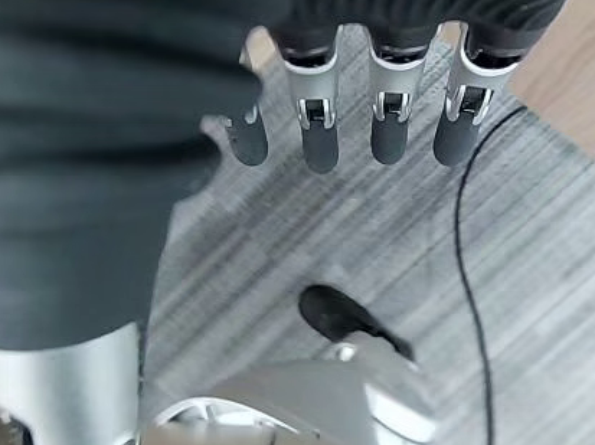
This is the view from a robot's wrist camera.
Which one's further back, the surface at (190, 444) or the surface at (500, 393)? the surface at (500, 393)
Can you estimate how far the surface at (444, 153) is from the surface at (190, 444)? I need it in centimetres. Roughly 18 centimetres.
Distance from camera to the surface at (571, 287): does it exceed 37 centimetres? yes
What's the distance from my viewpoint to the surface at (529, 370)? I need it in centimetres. The surface at (529, 370) sits about 62 centimetres away.
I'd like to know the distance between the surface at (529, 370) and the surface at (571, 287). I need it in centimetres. ~13 centimetres
